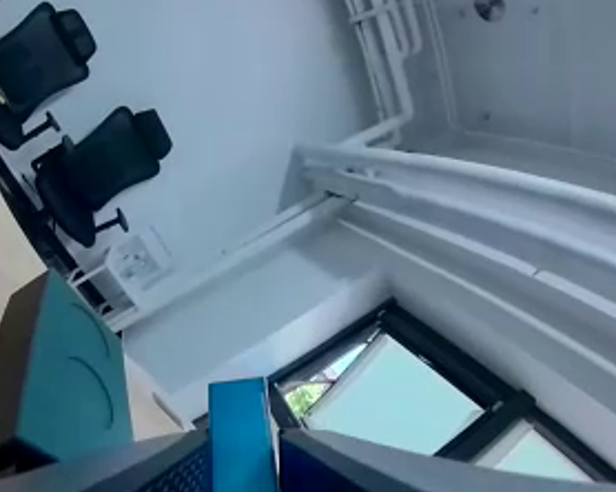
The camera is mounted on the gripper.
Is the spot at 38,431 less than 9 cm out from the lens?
No
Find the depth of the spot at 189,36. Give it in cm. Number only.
200
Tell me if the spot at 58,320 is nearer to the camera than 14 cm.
No
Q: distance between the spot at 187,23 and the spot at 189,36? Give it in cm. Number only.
9
